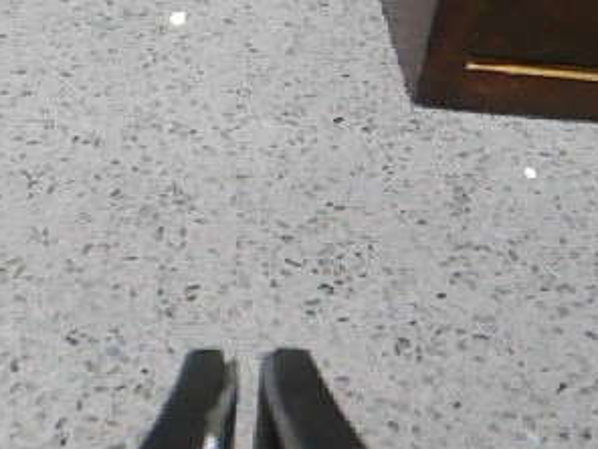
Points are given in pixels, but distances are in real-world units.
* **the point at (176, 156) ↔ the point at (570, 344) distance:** 3.6 inches
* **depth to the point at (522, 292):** 8.1 inches
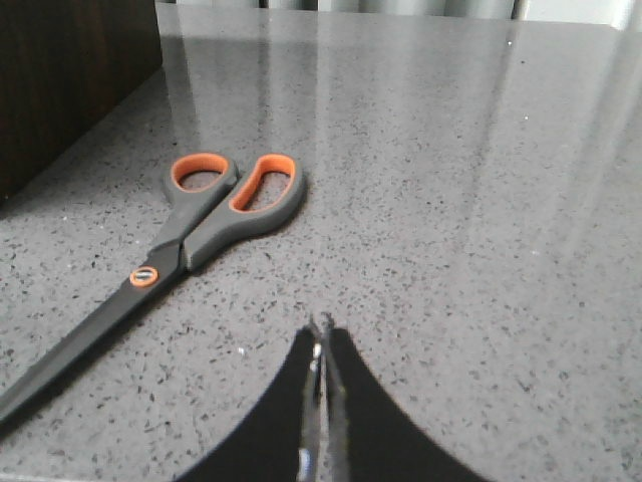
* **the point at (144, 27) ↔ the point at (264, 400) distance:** 15.2 inches
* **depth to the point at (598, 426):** 6.3 inches
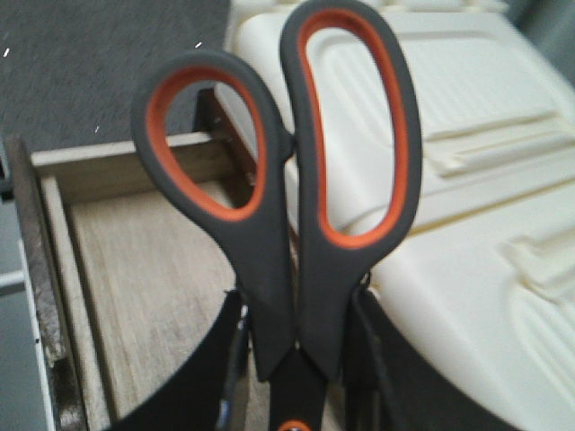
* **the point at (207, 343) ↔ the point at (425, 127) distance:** 7.4 inches
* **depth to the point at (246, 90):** 3.8 inches
